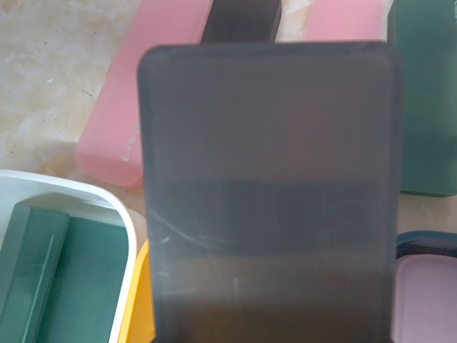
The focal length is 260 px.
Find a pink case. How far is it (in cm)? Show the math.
Location: (346, 13)
Edges: (310, 12), (383, 12)
Size in pixels = 383 - 310 = 73 px
Physical size ≈ 8.6 cm
Depth = focal length · physical size / size in pixels = 260 · 8.6 / 73 = 30.6 cm
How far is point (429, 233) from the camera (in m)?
0.193
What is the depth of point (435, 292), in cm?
21.3
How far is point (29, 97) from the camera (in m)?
0.292
